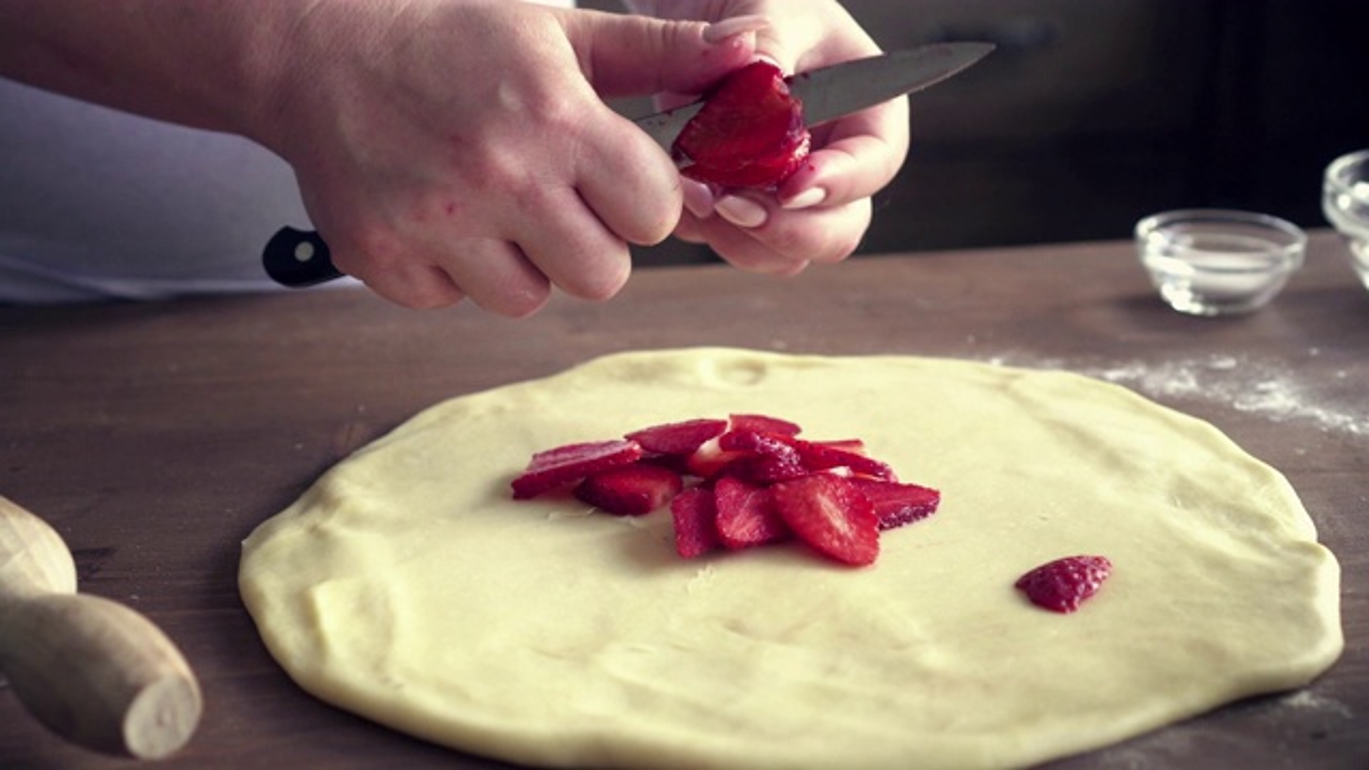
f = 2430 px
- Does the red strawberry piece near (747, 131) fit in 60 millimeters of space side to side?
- Yes
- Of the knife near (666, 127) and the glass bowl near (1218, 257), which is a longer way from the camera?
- The glass bowl
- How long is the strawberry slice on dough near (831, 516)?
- 36 millimeters
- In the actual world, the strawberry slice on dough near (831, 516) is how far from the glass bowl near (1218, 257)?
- 299 millimeters
